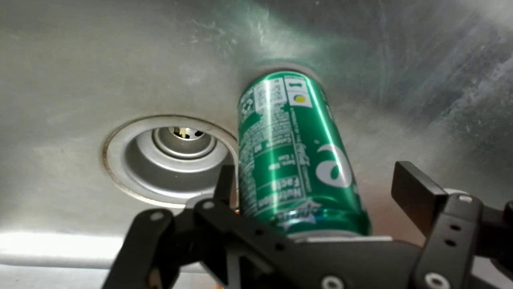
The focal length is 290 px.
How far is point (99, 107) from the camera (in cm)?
18.9
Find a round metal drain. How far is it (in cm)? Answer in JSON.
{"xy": [168, 151], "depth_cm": 27.8}
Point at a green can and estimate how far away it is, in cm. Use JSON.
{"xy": [298, 190], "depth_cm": 12.3}
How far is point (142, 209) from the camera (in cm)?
27.5
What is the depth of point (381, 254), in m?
0.088
